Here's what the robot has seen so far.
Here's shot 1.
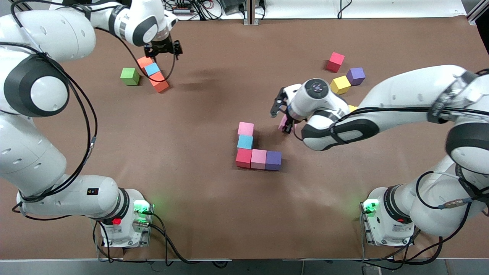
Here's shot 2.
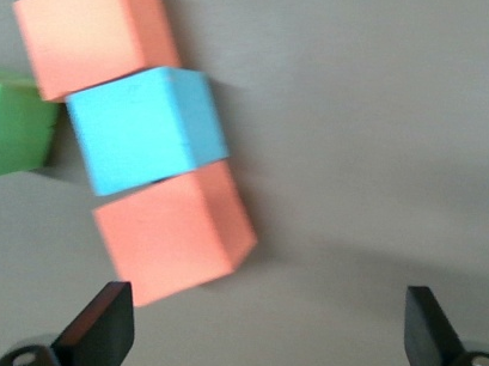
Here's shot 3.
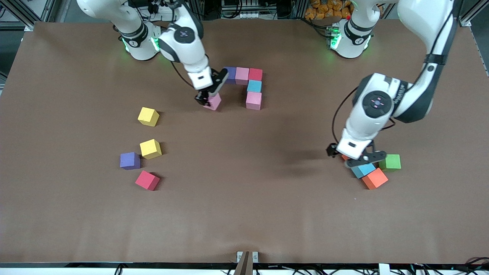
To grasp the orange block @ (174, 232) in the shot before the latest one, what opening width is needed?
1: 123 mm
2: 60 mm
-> 2
